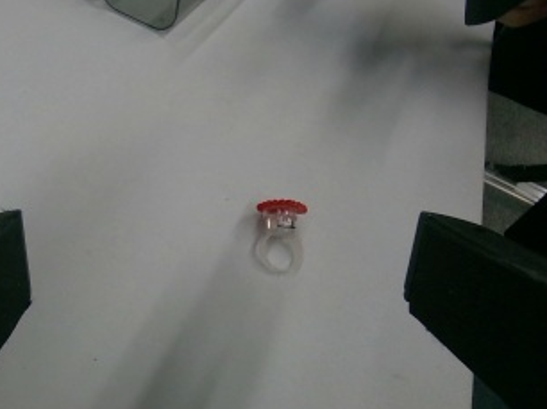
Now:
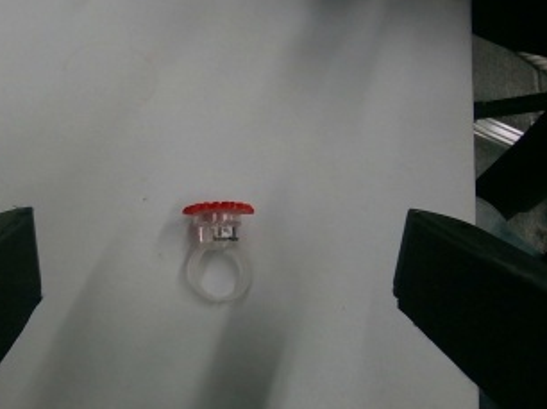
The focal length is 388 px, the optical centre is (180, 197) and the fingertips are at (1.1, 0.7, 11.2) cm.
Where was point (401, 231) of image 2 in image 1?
[413, 234]
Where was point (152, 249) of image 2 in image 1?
[231, 233]
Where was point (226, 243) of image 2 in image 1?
[286, 230]
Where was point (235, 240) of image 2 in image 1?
[293, 228]
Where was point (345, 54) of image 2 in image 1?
[376, 106]
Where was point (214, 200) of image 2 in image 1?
[280, 198]
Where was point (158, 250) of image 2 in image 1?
[235, 234]
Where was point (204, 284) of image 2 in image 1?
[269, 259]
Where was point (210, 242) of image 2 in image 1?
[275, 228]
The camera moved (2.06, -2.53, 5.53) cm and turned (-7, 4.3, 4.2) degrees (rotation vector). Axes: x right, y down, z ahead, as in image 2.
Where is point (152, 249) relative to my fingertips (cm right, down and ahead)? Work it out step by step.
Same point in image 1: (231, 233)
Lens distortion: small
Corrected for the turn = (231, 233) rotated by (7, -4.3, -4.2) degrees = (202, 183)
Disparity in y = 183 - 249 = -66 px
Pixels from centre = 183 - 197 = -14 px
Depth = (focal length * move down - pixels from centre * move ahead) / disparity = (388 * (-2.53) - (-14) * 5.53) / (-66) = (-981.64 - (-77.42)) / (-66) = -904.22 / (-66) = 13.7 cm
Right of the camera = (x - centre x) * depth / focal length = (152 - 180) * 13.7 / 388 = -1.0 cm
Down from the camera = (y - centre y) * depth / focal length = (249 - 197) * 13.7 / 388 = 1.8 cm
Offset = (right, down, depth) - fingertips = (-1.0, 1.8, 13.7) - (1.1, 0.7, 11.2) = (-2.1, 1.1, 2.5) cm
Between the fingers? no
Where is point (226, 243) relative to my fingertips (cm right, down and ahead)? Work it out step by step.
Same point in image 1: (286, 230)
Lens distortion: small
Corrected for the turn = (286, 230) rotated by (7, -4.3, -4.2) degrees = (255, 176)
Disparity in y = 176 - 243 = -67 px
Pixels from centre = 176 - 197 = -21 px
Depth = (focal length * move down - pixels from centre * move ahead) / disparity = (388 * (-2.53) - (-21) * 5.53) / (-67) = (-981.64 - (-116.13)) / (-67) = -865.51 / (-67) = 12.9 cm
Right of the camera = (x - centre x) * depth / focal length = (226 - 180) * 12.9 / 388 = 1.5 cm
Down from the camera = (y - centre y) * depth / focal length = (243 - 197) * 12.9 / 388 = 1.5 cm
Offset = (right, down, depth) - fingertips = (1.5, 1.5, 12.9) - (1.1, 0.7, 11.2) = (0.4, 0.8, 1.7) cm
Between the fingers? maybe
